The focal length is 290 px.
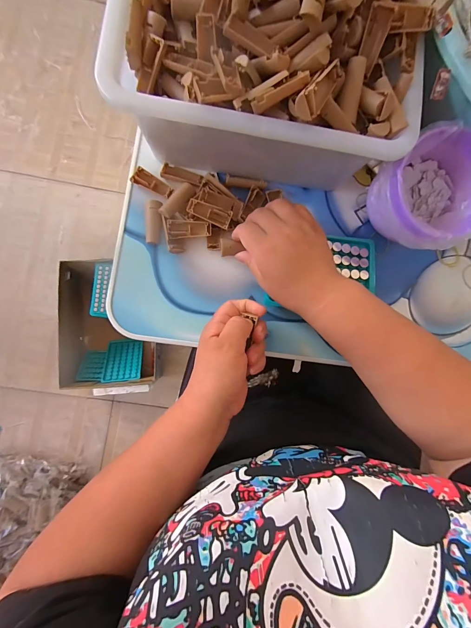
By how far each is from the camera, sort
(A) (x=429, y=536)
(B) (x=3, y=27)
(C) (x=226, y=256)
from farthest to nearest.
1. (B) (x=3, y=27)
2. (C) (x=226, y=256)
3. (A) (x=429, y=536)

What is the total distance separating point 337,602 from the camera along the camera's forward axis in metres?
0.170

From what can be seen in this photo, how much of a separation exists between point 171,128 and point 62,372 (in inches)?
25.77

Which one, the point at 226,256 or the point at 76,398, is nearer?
the point at 226,256

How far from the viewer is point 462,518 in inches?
7.33

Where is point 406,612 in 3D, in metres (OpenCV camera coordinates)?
(0.095, 0.167, 0.162)

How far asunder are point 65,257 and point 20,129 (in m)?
0.430

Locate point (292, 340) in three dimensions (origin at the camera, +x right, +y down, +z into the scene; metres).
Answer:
(0.069, 0.032, 0.349)

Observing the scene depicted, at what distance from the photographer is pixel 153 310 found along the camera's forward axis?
34.1 centimetres

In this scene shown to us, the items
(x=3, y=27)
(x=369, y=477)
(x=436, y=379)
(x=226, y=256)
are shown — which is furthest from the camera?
(x=3, y=27)

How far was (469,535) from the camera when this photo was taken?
7.08 inches

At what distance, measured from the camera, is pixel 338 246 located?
35.3 cm

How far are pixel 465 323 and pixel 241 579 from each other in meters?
0.386

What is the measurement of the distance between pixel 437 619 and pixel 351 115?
0.364 m

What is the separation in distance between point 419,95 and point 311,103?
0.120 m

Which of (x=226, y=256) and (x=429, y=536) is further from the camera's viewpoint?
(x=226, y=256)

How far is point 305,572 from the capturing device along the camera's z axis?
7.03 inches

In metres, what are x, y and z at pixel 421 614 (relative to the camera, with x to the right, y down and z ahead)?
(0.103, 0.166, 0.161)

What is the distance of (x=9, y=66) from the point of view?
90.4cm

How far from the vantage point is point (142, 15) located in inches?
10.19

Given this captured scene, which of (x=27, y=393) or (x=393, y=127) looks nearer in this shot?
(x=393, y=127)

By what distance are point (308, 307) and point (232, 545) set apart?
0.646 ft

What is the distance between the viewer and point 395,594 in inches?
6.63
